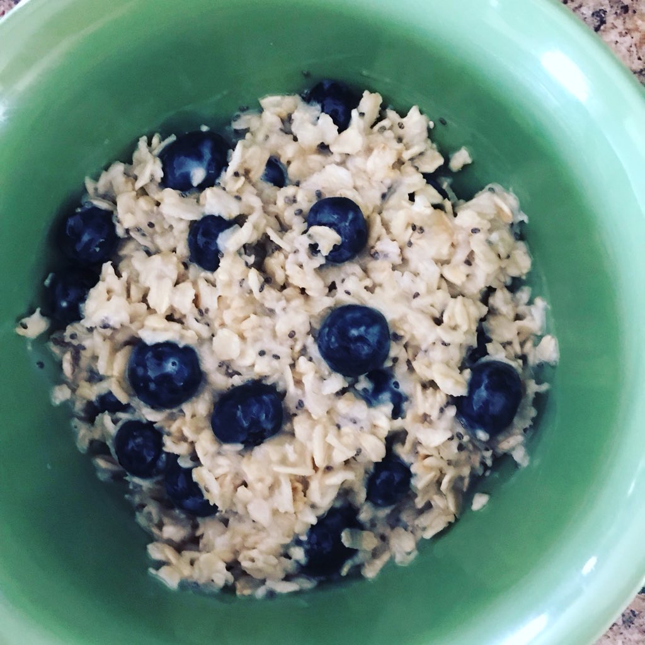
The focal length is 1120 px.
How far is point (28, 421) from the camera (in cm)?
22.0
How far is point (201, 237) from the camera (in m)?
0.216
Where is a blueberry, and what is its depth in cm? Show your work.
Pixel: (490, 397)
Opposite edges: (475, 429), (506, 363)
Size in pixels = sqrt((506 - 475)^2 + (429 - 363)^2) = 73 px
Actual size ≈ 1.4 cm
Distance = focal length * actual size / size in pixels = 1120 * 1.4 / 73 = 21.5 cm
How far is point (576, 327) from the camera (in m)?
0.213
